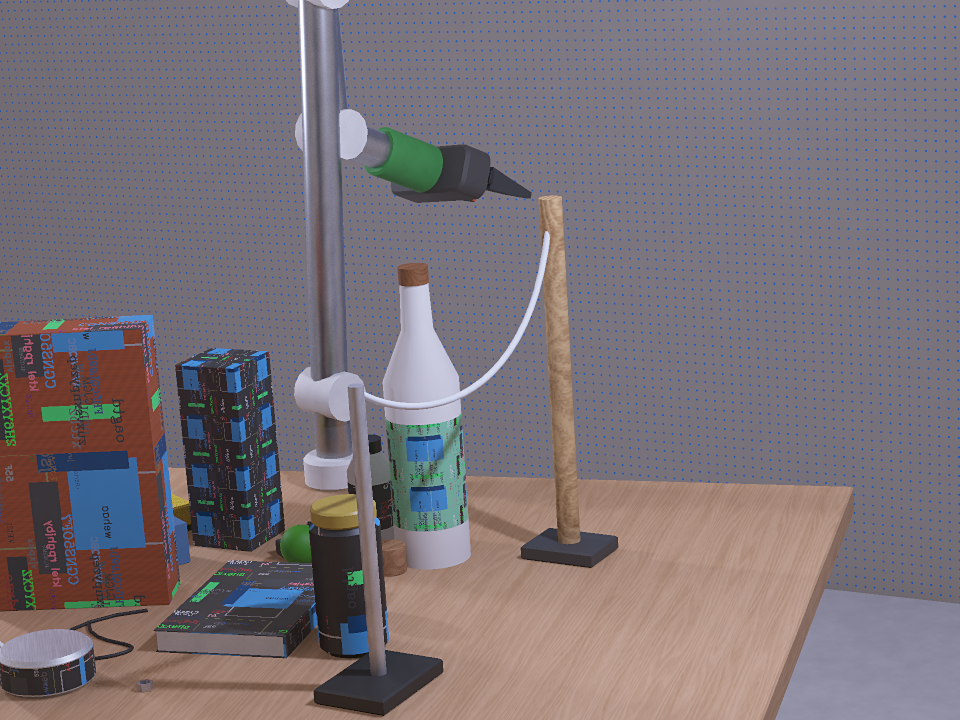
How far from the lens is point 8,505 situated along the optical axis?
2.112m

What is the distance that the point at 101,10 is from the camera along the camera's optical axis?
4.959 m

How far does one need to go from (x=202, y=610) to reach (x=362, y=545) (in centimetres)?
26.1

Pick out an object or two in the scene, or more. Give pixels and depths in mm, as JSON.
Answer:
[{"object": "book", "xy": [244, 612], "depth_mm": 2036}]

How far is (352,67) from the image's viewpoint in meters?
4.697

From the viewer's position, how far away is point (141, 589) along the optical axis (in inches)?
83.72

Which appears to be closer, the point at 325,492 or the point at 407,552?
the point at 407,552

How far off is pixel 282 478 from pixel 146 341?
46.1 cm

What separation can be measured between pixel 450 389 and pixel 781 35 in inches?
89.65

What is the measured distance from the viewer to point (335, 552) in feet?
6.354

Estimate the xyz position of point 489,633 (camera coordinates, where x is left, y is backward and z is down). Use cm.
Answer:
(-0.9, -200.4, 25.0)

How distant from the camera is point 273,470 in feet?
7.537

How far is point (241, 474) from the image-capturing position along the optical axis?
2.246 m

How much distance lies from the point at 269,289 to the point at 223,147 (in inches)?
13.16

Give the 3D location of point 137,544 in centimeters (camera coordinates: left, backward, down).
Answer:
(33.1, -211.5, 17.8)

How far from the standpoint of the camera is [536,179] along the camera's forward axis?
456.3 centimetres

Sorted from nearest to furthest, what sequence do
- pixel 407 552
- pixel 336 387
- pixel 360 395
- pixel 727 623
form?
pixel 360 395
pixel 727 623
pixel 407 552
pixel 336 387

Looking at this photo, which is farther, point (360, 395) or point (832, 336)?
point (832, 336)
